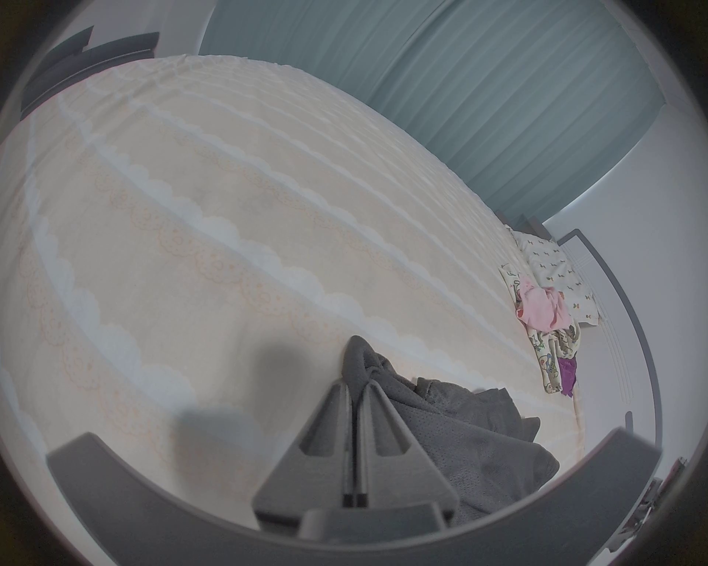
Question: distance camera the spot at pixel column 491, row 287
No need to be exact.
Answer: 275 millimeters

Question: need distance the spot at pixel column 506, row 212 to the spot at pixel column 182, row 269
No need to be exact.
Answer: 1894 millimeters

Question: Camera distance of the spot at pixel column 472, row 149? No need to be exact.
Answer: 1011 millimeters

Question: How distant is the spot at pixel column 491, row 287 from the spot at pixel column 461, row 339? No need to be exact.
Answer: 177 millimeters

